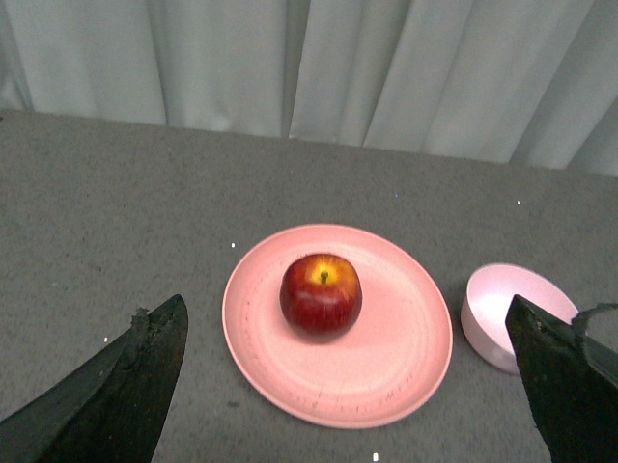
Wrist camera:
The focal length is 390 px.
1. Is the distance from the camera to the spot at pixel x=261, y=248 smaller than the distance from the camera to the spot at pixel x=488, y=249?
Yes
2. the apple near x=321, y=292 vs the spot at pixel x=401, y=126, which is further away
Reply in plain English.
The spot at pixel x=401, y=126, I'd say.
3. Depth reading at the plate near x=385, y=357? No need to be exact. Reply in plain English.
Close to 0.38 m.
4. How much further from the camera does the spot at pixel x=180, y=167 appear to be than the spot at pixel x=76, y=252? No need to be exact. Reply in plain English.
Roughly 0.13 m farther from the camera.
